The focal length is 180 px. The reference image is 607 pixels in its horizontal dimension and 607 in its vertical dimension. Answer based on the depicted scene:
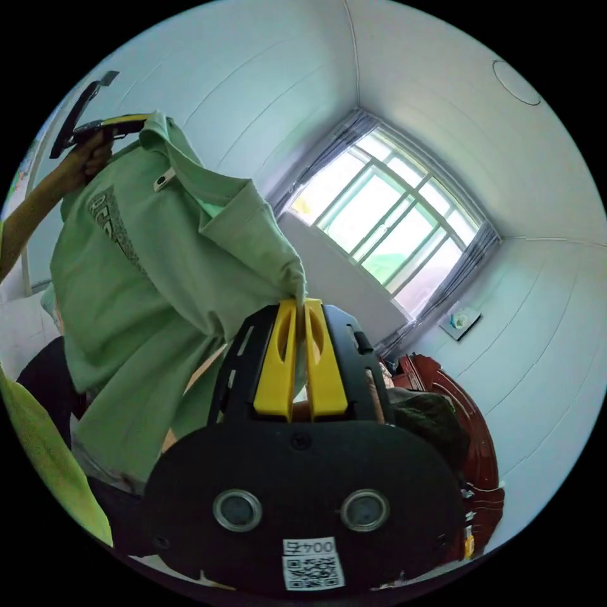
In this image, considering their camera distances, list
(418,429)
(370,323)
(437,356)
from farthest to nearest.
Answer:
(370,323), (437,356), (418,429)

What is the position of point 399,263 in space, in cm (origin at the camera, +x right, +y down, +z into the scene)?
(138.7, -64.5, 236.0)

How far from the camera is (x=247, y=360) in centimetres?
7.6

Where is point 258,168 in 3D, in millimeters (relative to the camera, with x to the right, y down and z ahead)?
(-541, -1616, 1656)

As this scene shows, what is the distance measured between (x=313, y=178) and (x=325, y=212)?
0.544m

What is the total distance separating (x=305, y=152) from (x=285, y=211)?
96.0 centimetres

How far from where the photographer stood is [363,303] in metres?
2.546

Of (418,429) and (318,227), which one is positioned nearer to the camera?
(418,429)

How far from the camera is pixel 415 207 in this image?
81.52 inches

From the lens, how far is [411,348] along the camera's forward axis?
247.8 centimetres

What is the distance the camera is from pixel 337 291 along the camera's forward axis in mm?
2578

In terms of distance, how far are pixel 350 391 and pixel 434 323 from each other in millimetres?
3002

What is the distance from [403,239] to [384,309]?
1082mm

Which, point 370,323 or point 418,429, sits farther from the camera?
point 370,323

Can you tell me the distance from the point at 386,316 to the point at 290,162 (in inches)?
103.29

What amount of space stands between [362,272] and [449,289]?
1366 mm

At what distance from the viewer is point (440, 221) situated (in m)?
2.009

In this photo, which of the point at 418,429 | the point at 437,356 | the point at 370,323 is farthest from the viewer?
the point at 370,323

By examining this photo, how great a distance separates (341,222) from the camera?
2.387 m

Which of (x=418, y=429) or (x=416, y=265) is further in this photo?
(x=416, y=265)

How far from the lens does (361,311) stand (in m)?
2.586

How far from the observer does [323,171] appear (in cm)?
219.0

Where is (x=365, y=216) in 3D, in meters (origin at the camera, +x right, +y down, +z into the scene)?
(0.868, -1.314, 2.289)
